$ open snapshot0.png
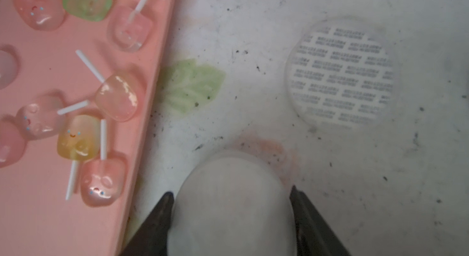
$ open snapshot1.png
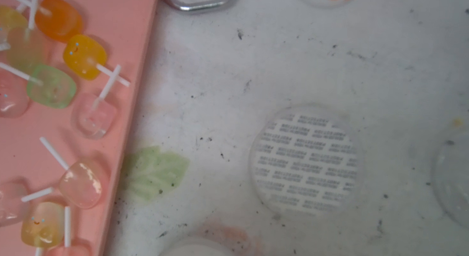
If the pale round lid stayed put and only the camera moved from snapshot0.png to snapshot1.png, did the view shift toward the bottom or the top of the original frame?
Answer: the top
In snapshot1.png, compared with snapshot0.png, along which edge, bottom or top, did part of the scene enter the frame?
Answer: top
